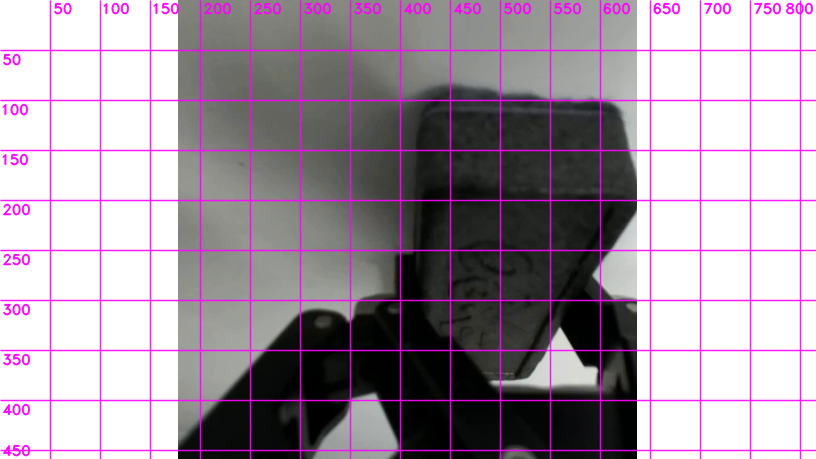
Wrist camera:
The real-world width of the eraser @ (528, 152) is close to 2 in.
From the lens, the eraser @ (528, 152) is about 4 in away.
